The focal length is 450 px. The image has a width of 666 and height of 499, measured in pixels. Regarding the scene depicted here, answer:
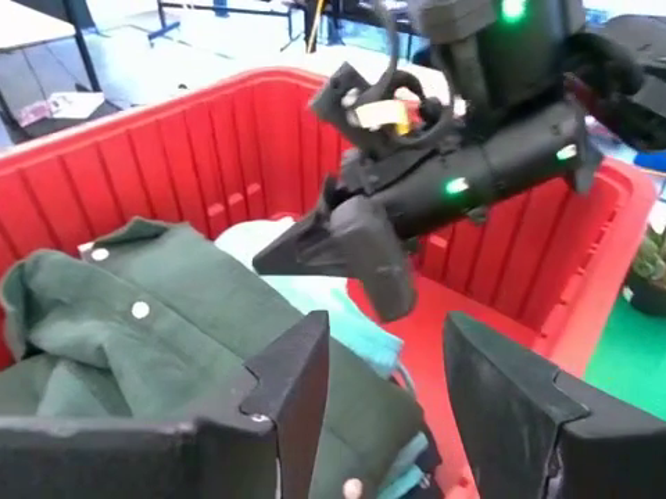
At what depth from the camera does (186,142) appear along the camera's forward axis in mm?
478

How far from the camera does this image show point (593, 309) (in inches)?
9.26

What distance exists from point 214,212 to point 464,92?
38.5cm

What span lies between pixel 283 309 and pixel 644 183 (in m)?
0.288

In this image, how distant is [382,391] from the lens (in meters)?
0.273

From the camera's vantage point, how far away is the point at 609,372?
18.13 inches

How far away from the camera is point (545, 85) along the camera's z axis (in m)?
0.219

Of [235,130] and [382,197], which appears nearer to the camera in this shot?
[382,197]

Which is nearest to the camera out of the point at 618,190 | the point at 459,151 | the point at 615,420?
the point at 615,420

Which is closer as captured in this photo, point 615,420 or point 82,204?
point 615,420

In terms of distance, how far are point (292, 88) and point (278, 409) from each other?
51.1cm

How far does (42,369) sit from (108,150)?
198 mm

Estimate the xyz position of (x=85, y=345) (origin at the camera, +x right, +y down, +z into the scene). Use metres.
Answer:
(-0.162, 0.063, 0.295)

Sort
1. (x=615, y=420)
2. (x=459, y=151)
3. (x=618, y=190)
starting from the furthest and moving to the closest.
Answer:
(x=618, y=190) > (x=459, y=151) > (x=615, y=420)

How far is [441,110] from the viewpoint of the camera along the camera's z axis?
23.5 centimetres

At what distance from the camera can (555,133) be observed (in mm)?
215

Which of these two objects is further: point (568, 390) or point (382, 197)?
point (382, 197)

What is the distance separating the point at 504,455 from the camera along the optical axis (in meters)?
0.075

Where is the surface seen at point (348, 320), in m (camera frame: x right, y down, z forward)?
(0.012, 0.053, 0.332)

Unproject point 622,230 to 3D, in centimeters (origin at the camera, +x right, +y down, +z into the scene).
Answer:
(19.1, -1.2, 29.0)

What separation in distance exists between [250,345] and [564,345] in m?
0.187

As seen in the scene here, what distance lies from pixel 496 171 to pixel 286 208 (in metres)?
0.425

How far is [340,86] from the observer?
21.4 cm
